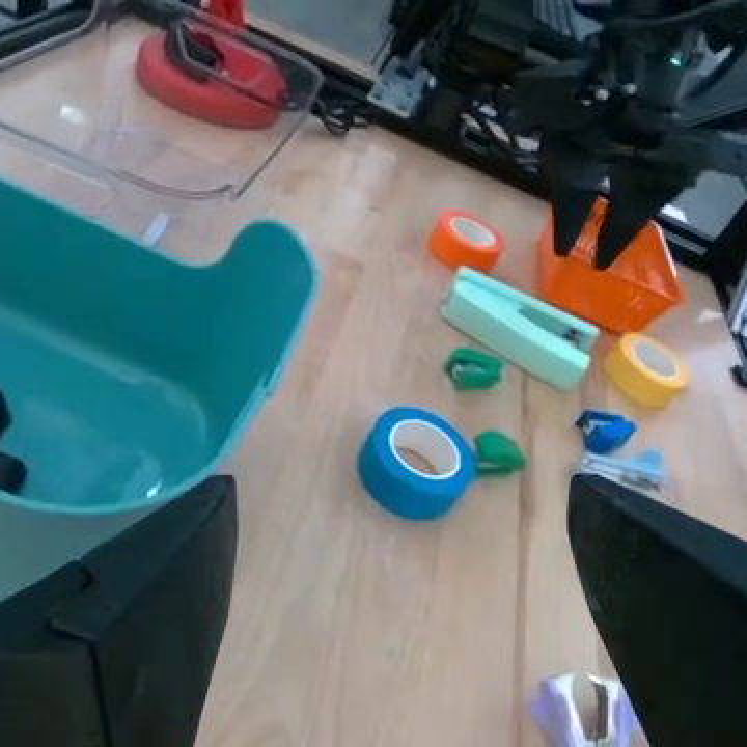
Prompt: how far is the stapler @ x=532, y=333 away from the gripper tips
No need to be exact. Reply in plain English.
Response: Right now, the stapler @ x=532, y=333 is 405mm from the gripper tips.

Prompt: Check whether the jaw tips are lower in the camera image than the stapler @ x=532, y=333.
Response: Yes.

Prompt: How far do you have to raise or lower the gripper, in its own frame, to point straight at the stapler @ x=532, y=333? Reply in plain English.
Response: The TCP, moving up or down in the gripper frame to center on the stapler @ x=532, y=333, needs to go 79mm down.

